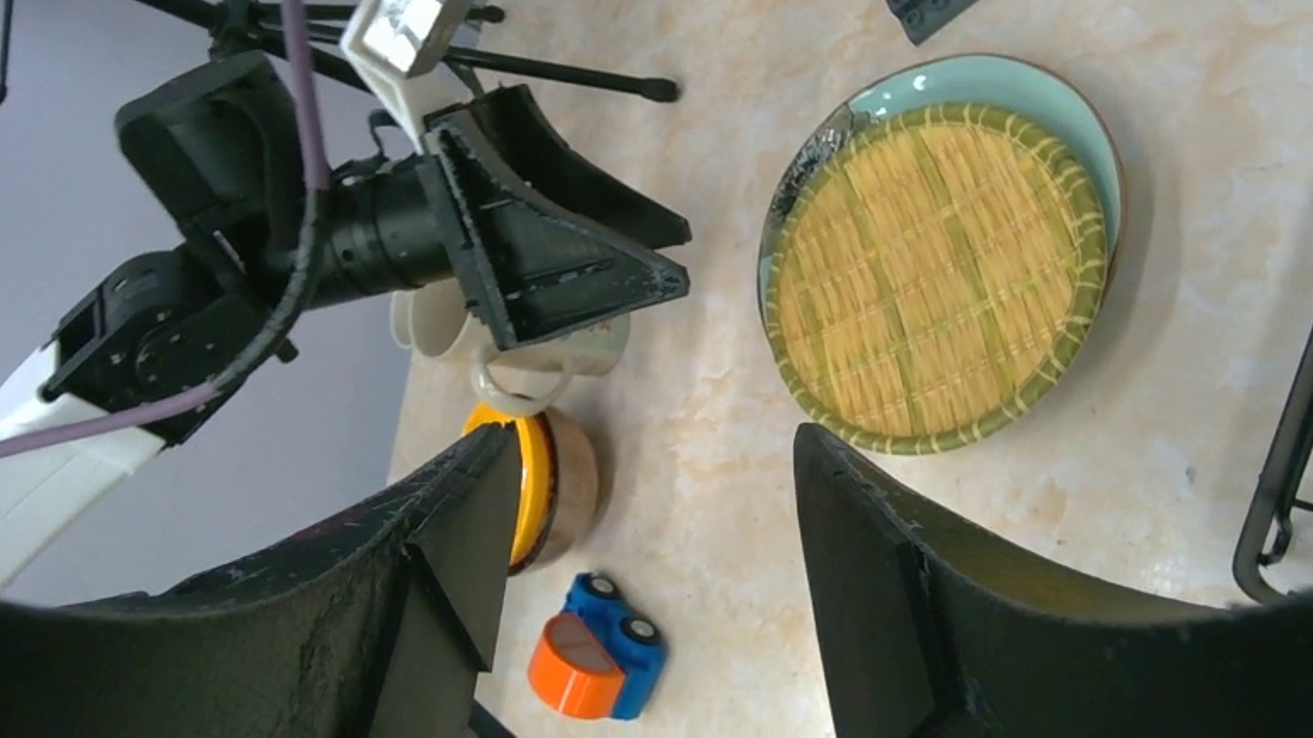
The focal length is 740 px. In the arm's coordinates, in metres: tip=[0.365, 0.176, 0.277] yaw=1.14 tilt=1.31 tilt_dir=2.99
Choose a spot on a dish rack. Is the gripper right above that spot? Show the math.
Dish rack: pixel (1250, 563)
Spot straight below the gripper: (1075, 514)
Error right in the image ≈ 0.068 m
Error up in the image ≈ -0.023 m
Image right, in the arm's axes = (cos(yaw), sin(yaw)) = (cos(1.14), sin(1.14)) = (0.418, 0.909)
Image up, in the arm's axes = (-sin(yaw), cos(yaw)) = (-0.909, 0.418)
Move = error right * image right + error up * image up = 0.068 * (0.418, 0.909) + (-0.023) * (-0.909, 0.418) = (0.049, 0.052) m
New position = tip + move = (0.365, 0.176) + (0.049, 0.052) = (0.414, 0.228) m
Length of the move = sqrt(0.049^2 + 0.052^2) = 0.071 m
Lined up (within 0.02 m)? 0.071 >= 0.02, so no
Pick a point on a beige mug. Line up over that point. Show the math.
Beige mug: pixel (438, 328)
Spot straight below the gripper: (1075, 514)
Error right in the image ≈ -0.379 m
Error up in the image ≈ 0.149 m
Image right, in the arm's axes = (cos(yaw), sin(yaw)) = (cos(1.14), sin(1.14)) = (0.418, 0.909)
Image up, in the arm's axes = (-sin(yaw), cos(yaw)) = (-0.909, 0.418)
Move = error right * image right + error up * image up = -0.379 * (0.418, 0.909) + 0.149 * (-0.909, 0.418) = (-0.294, -0.282) m
New position = tip + move = (0.365, 0.176) + (-0.294, -0.282) = (0.071, -0.106) m
Length of the move = sqrt((-0.294)^2 + (-0.282)^2) = 0.407 m
Lined up to begin with (within 0.02 m)? 0.407 >= 0.02, so no
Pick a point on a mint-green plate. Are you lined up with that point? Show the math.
Mint-green plate: pixel (993, 80)
Spot straight below the gripper: (1075, 514)
Error right in the image ≈ 0.006 m (measured in the arm's xy plane; from this camera angle, the point appears left of the landing spot)
Error up in the image ≈ 0.207 m
Image right, in the arm's axes = (cos(yaw), sin(yaw)) = (cos(1.14), sin(1.14)) = (0.418, 0.909)
Image up, in the arm's axes = (-sin(yaw), cos(yaw)) = (-0.909, 0.418)
Move = error right * image right + error up * image up = 0.006 * (0.418, 0.909) + 0.207 * (-0.909, 0.418) = (-0.186, 0.092) m
New position = tip + move = (0.365, 0.176) + (-0.186, 0.092) = (0.179, 0.268) m
Length of the move = sqrt((-0.186)^2 + 0.092^2) = 0.208 m
Lined up (within 0.02 m)? 0.208 >= 0.02, so no
